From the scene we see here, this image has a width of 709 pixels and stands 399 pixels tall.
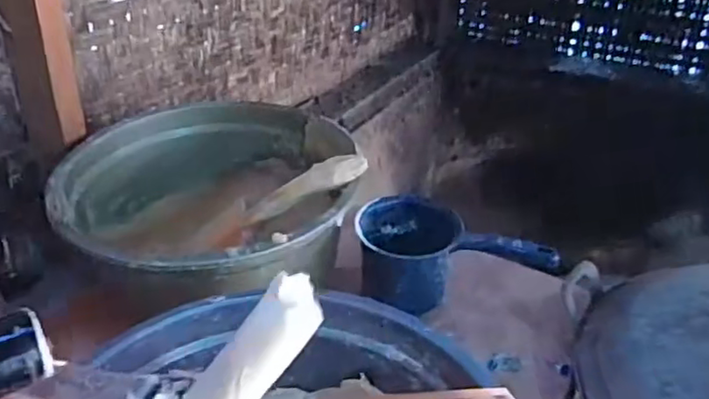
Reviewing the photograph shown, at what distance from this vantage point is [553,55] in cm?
203.4

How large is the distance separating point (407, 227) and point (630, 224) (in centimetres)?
140.5

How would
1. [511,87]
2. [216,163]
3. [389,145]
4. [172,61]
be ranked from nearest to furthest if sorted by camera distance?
1. [216,163]
2. [172,61]
3. [389,145]
4. [511,87]

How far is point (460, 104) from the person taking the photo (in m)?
2.22

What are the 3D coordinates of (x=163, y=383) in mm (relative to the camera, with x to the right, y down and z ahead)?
(-116, 111, 375)

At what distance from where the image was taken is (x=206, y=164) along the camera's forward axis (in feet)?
3.41

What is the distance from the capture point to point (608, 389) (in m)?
0.70

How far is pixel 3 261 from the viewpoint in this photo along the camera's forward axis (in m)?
1.02

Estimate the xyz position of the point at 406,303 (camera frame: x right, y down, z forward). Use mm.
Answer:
(71, 141, 856)

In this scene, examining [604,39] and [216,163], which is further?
[604,39]

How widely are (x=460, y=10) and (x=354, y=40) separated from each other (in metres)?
0.52

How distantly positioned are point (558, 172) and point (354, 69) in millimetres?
867

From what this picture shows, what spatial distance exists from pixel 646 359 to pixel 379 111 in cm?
125.5

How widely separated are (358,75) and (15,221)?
103.7cm

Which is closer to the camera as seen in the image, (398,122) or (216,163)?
(216,163)

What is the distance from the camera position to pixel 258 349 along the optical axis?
0.33 metres

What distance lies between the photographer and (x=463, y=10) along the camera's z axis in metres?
2.12

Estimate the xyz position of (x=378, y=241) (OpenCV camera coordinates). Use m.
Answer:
(0.035, 0.061, 0.924)

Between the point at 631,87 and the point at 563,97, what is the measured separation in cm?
20.7

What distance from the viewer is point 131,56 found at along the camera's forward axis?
1.10 metres

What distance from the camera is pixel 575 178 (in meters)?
2.23

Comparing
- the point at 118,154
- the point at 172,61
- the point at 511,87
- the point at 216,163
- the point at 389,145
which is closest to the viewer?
the point at 118,154

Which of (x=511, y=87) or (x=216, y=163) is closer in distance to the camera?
(x=216, y=163)
